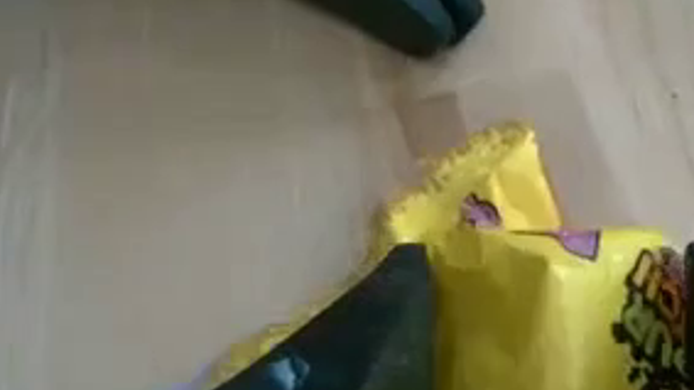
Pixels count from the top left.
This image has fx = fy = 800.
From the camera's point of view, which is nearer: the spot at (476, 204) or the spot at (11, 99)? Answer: spot at (476, 204)
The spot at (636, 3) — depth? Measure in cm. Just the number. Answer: 14.2
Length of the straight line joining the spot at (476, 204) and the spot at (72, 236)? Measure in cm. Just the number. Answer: 6.3
